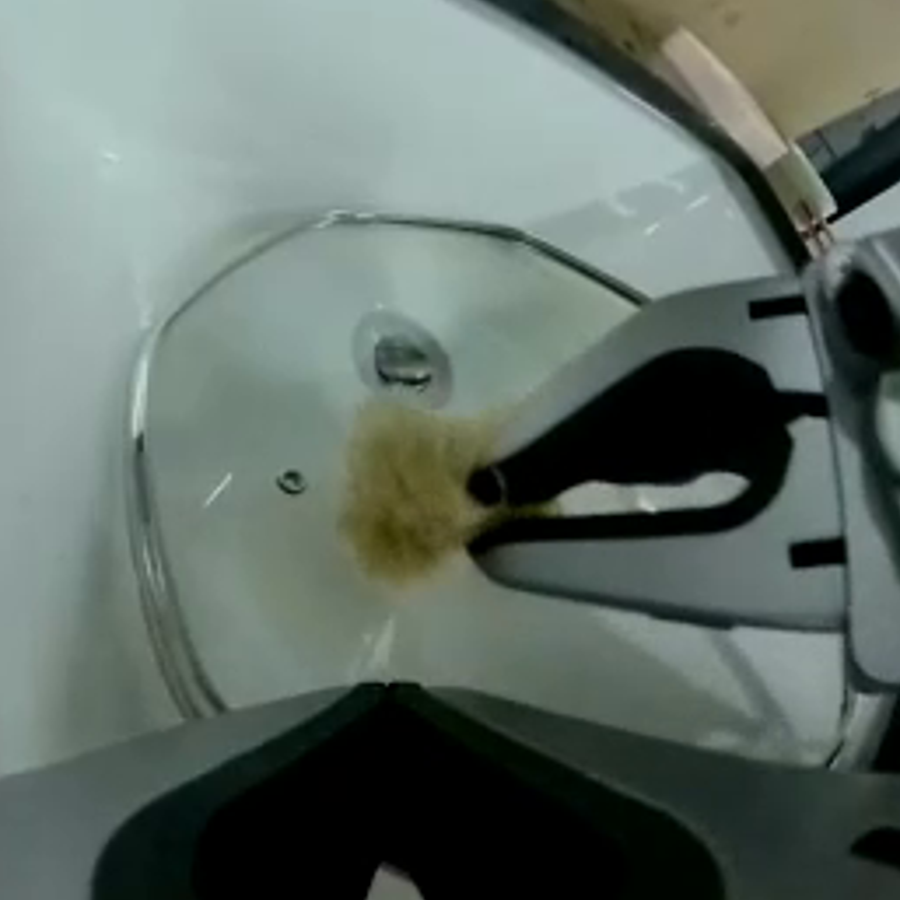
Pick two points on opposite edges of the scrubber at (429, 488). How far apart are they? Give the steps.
Real size ≈ 5.1 cm
Endpoints: (386, 401), (461, 552)
Size in the image = √((461 − 386)² + (552 − 401)²) = 169 px
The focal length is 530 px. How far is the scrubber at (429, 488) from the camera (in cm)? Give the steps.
Depth = focal length × real size / size in the image = 530 × 5.1 / 169 = 16.0 cm
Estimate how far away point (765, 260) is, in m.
0.291
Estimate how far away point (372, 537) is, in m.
0.148
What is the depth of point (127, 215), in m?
0.186
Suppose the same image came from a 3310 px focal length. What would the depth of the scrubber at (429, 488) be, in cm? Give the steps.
Depth = focal length × real size / size in the image = 3310 × 5.1 / 169 = 99.9 cm
